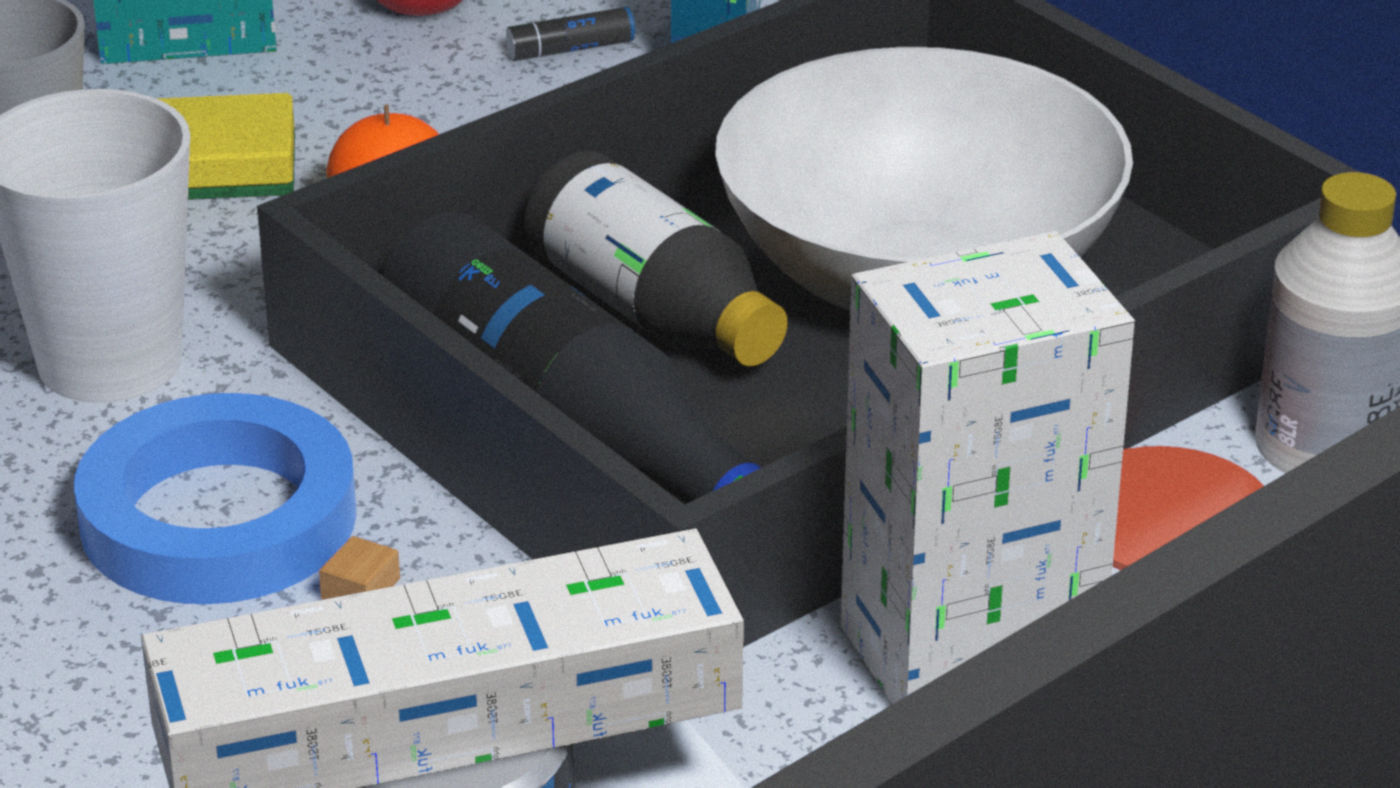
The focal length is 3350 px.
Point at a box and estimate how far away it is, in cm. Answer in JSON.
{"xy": [448, 670], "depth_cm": 103.9}
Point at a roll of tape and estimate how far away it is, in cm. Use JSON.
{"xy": [216, 551], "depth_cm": 135.7}
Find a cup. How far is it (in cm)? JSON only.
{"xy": [99, 244], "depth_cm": 142.5}
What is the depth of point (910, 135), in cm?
160.9
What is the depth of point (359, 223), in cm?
150.5
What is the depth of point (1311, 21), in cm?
301.2
